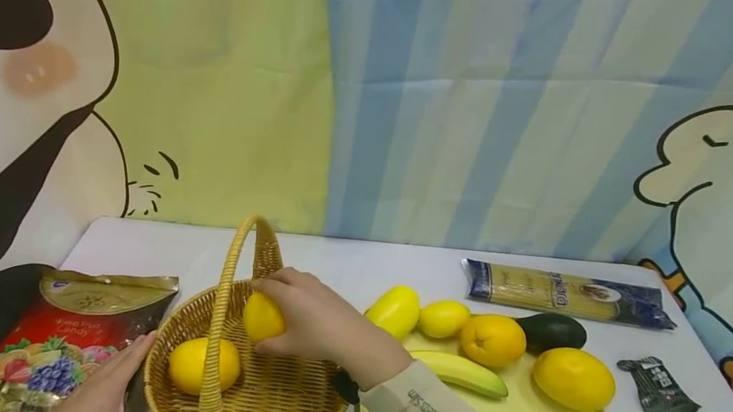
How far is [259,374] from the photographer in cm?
53.5

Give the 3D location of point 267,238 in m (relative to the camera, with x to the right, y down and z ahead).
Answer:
(-0.118, 0.043, 0.497)

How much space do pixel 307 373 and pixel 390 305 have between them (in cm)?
15.4

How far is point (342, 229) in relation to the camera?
2.433 feet

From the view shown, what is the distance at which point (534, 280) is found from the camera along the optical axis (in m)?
0.71

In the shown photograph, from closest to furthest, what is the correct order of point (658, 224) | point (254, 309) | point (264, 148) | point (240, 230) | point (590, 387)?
point (240, 230) < point (254, 309) < point (590, 387) < point (264, 148) < point (658, 224)

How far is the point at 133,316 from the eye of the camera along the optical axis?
1.783 ft

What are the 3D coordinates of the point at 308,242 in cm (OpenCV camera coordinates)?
(-10.9, 7.5, 78.0)

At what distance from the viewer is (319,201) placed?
0.70 m

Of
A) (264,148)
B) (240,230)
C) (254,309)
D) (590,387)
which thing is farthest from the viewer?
(264,148)

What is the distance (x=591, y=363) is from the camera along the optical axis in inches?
21.65

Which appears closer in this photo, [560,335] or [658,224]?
[560,335]

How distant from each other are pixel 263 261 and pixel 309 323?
15.4 cm

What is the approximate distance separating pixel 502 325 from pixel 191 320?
0.42 meters

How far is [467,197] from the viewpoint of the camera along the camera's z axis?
0.72 meters

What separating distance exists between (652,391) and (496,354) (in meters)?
0.23

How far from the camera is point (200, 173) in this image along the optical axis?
2.183 feet

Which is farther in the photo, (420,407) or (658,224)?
(658,224)

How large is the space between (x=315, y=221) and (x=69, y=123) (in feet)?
1.37

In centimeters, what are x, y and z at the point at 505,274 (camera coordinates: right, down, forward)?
(21.8, 12.3, 71.5)

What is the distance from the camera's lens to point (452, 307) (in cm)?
61.6

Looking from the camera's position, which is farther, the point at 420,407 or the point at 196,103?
the point at 196,103

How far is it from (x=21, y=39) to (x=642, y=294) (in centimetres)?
95.2
